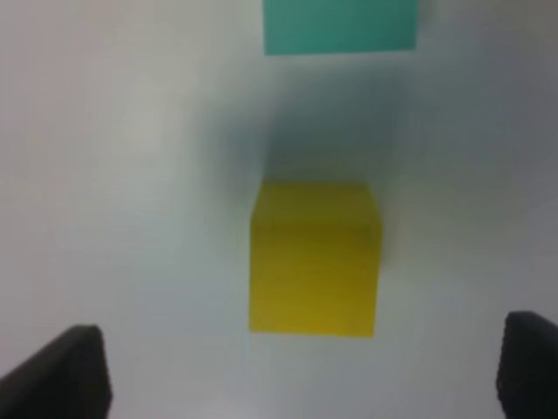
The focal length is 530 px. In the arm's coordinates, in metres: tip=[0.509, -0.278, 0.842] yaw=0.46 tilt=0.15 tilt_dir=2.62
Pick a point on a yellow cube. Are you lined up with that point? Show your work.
Yellow cube: at (315, 257)
Going straight down, the gripper lands at: (296, 268)
Gap right in the picture: about 0.005 m
Gap up in the picture: about 0.004 m
Picture right, in the arm's axes = (cos(yaw), sin(yaw)) = (cos(0.46), sin(0.46)) = (0.896, 0.444)
Picture up, in the arm's axes = (-sin(yaw), cos(yaw)) = (-0.444, 0.896)
Move = gap right * picture right + gap up * picture up = 0.005 * (0.896, 0.444) + 0.004 * (-0.444, 0.896) = (0.003, 0.006) m
Target = tip + move = (0.509, -0.278) + (0.003, 0.006) = (0.512, -0.272) m
Distance to move = sqrt(0.003^2 + 0.006^2) = 0.007 m
Lined up (within 0.02 m)? 0.007 < 0.02, so yes
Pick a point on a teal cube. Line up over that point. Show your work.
Teal cube: at (340, 24)
Going straight down, the gripper lands at: (296, 268)
Gap right in the picture: about 0.010 m
Gap up in the picture: about 0.071 m
Picture right, in the arm's axes = (cos(yaw), sin(yaw)) = (cos(0.46), sin(0.46)) = (0.896, 0.444)
Picture up, in the arm's axes = (-sin(yaw), cos(yaw)) = (-0.444, 0.896)
Move = gap right * picture right + gap up * picture up = 0.010 * (0.896, 0.444) + 0.071 * (-0.444, 0.896) = (-0.023, 0.068) m
Target = tip + move = (0.509, -0.278) + (-0.023, 0.068) = (0.486, -0.210) m
Distance to move = sqrt((-0.023)^2 + 0.068^2) = 0.072 m
Lined up to begin with (within 0.02 m)? 0.072 >= 0.02, so no
